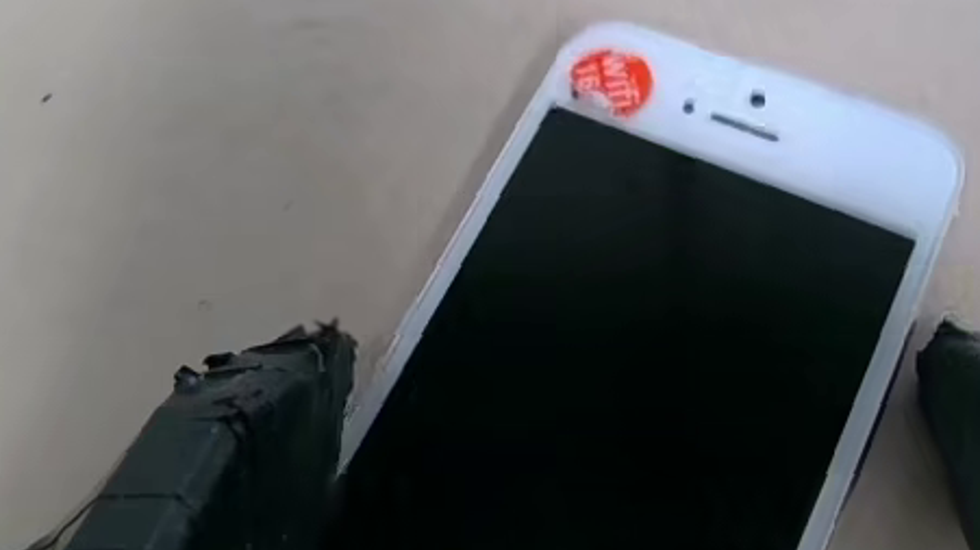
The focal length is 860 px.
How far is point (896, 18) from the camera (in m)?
0.12
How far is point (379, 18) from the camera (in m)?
0.13
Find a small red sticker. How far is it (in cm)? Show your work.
Pixel: (616, 77)
Edges: (578, 61), (648, 96)
Apparent size = sqrt((648 - 578)^2 + (96 - 61)^2) = 78 px
Physical size ≈ 1.2 cm
Distance from the camera = focal length * physical size / apparent size = 860 * 1.2 / 78 = 13.2 cm
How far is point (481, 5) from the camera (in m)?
0.13
